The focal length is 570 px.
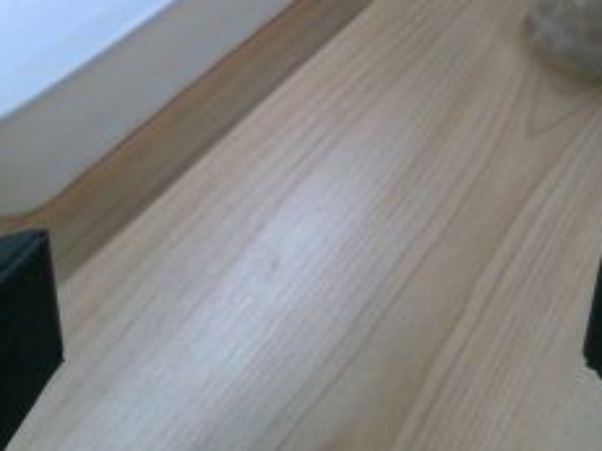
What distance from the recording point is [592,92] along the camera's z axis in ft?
0.774

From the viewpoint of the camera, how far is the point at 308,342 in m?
0.166

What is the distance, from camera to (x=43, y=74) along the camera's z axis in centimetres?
22.1

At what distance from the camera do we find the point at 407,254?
0.186 meters

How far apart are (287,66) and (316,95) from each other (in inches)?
0.78

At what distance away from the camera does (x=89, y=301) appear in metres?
0.169

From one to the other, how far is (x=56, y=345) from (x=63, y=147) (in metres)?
0.093

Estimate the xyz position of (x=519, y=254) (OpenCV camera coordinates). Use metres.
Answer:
(0.071, 0.009, 0.189)

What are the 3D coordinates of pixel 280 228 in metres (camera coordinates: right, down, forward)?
(-0.007, 0.001, 0.188)

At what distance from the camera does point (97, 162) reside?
0.650ft

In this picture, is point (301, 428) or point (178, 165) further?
point (178, 165)

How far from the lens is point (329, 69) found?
0.765 feet

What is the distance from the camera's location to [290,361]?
0.163 meters

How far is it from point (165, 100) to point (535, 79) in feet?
0.496

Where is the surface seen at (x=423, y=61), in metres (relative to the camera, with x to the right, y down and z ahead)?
(0.051, -0.069, 0.240)

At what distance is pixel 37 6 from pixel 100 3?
2.7 cm

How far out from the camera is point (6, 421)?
7.5cm

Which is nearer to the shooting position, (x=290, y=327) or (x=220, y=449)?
(x=220, y=449)

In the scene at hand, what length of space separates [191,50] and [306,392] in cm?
12.0

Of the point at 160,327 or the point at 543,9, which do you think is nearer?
the point at 160,327

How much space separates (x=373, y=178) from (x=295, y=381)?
0.079 m

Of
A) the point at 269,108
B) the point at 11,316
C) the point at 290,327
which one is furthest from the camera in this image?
the point at 269,108

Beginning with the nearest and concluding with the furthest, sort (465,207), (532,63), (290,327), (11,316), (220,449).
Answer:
(11,316), (220,449), (290,327), (465,207), (532,63)
